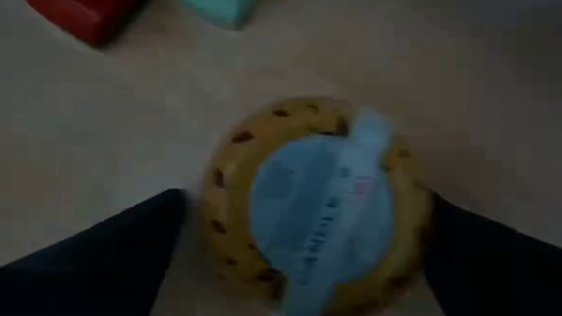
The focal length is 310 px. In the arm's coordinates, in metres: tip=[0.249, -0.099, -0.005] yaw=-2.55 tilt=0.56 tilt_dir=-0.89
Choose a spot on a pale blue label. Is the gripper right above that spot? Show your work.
Pale blue label: at (319, 211)
Where the gripper would land: (287, 203)
Offset right in the picture: about 0.006 m
Offset up in the picture: about -0.003 m
Picture right, in the arm's axes = (cos(yaw), sin(yaw)) = (cos(-2.55), sin(-2.55)) = (-0.830, -0.558)
Picture up, in the arm's axes = (-sin(yaw), cos(yaw)) = (0.558, -0.830)
Move = offset right * picture right + offset up * picture up = 0.006 * (-0.830, -0.558) + (-0.003) * (0.558, -0.830) = (-0.007, -0.001) m
Goal = tip + move = (0.249, -0.099) + (-0.007, -0.001) = (0.242, -0.100) m
Length of the move = sqrt((-0.007)^2 + (-0.001)^2) = 0.007 m
Lined up (within 0.02 m)? 0.007 < 0.02, so yes
